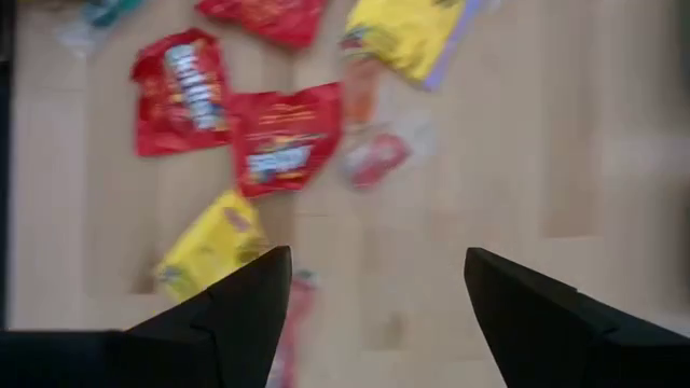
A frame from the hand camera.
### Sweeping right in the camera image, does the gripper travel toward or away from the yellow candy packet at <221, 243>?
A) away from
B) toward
A) away from

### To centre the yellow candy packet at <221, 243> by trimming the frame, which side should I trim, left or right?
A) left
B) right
B) right

